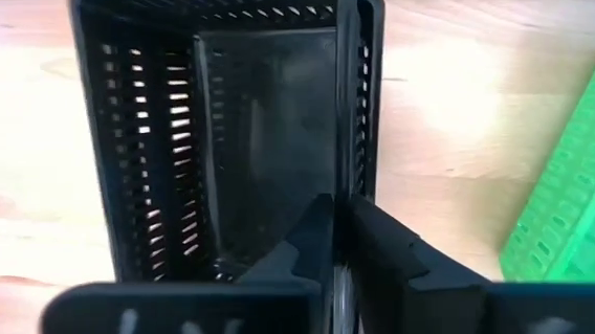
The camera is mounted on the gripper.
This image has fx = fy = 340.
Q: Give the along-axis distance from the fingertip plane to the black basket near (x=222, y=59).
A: The black basket near (x=222, y=59) lies ahead of the gripper tips, along the gripper axis, by 9.0 cm.
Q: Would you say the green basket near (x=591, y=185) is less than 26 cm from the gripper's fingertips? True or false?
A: true
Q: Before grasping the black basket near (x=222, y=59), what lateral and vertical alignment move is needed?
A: To line the gripper up with the black basket near (x=222, y=59), it should move 5.5 cm left and 3.9 cm up.
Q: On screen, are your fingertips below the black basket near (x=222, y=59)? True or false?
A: True.
